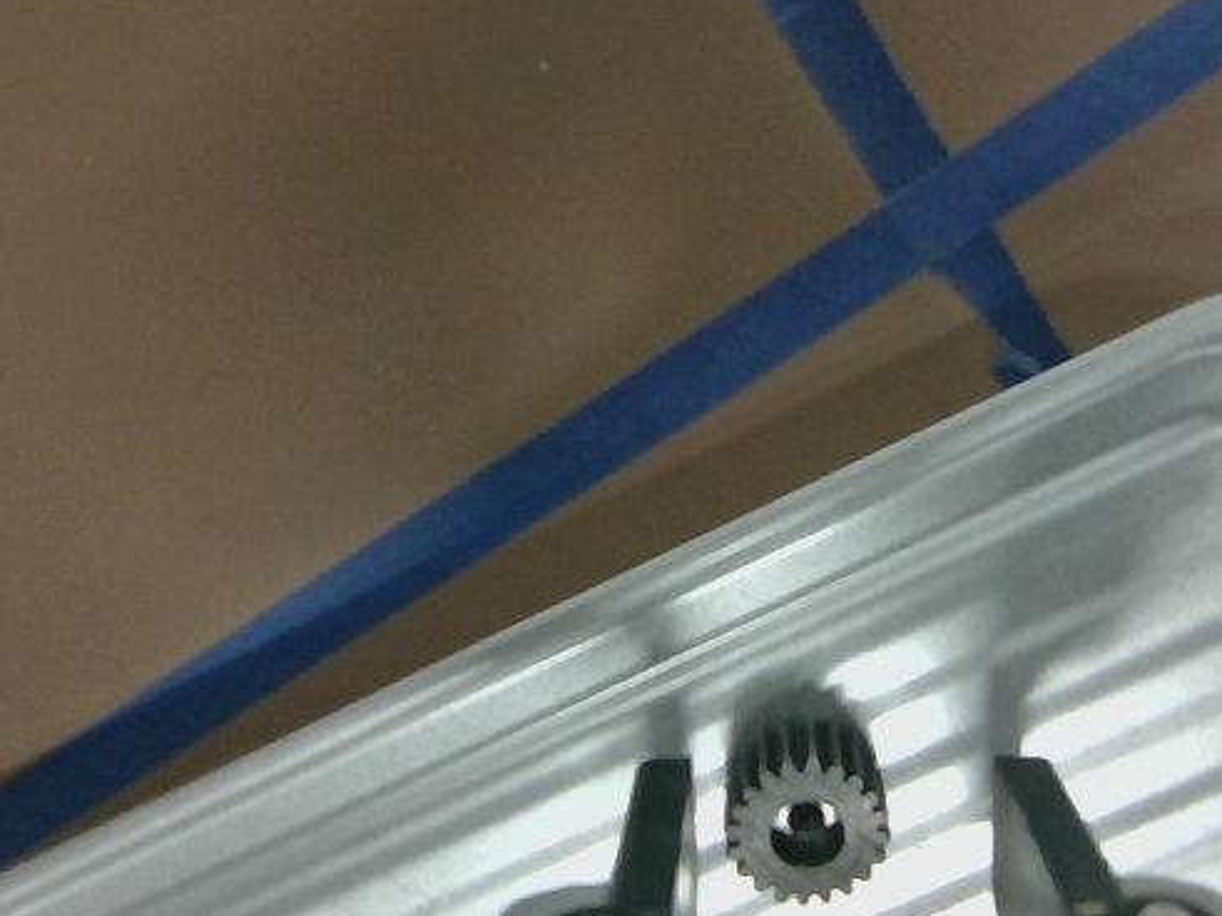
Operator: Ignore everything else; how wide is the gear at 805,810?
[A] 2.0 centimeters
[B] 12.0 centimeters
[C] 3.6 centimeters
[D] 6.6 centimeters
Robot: A
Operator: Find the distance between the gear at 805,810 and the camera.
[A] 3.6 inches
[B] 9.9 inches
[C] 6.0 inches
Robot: C
